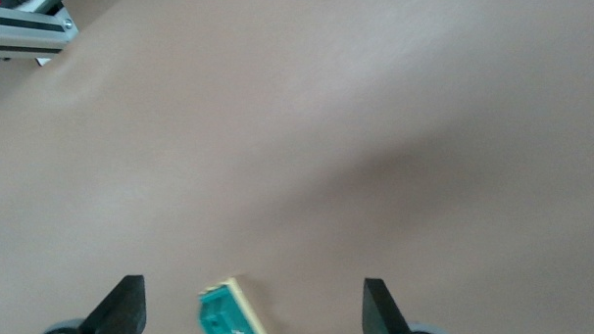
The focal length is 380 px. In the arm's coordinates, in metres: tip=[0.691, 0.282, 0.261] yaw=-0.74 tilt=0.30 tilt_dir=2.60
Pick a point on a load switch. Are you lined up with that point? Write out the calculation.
Load switch: pixel (232, 324)
Where the gripper would land: (341, 163)
Offset right in the picture ≈ -0.118 m
Offset up in the picture ≈ -0.192 m
Picture right, in the arm's axes = (cos(yaw), sin(yaw)) = (cos(-0.74), sin(-0.74)) = (0.738, -0.674)
Picture up, in the arm's axes = (-sin(yaw), cos(yaw)) = (0.674, 0.738)
Move = offset right * picture right + offset up * picture up = -0.118 * (0.738, -0.674) + (-0.192) * (0.674, 0.738) = (-0.216, -0.062) m
New position = tip + move = (0.691, 0.282) + (-0.216, -0.062) = (0.475, 0.220) m
Distance to move = sqrt((-0.216)^2 + (-0.062)^2) = 0.225 m
Lined up (within 0.02 m)? 0.225 >= 0.02, so no
